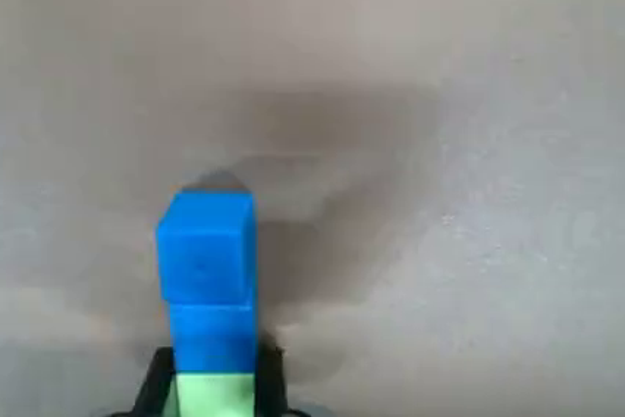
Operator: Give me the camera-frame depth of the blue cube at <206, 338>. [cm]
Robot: About 13.3 cm.
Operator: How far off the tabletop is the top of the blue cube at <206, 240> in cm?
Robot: About 2.7 cm.
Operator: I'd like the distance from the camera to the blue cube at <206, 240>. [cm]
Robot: About 11.8 cm.
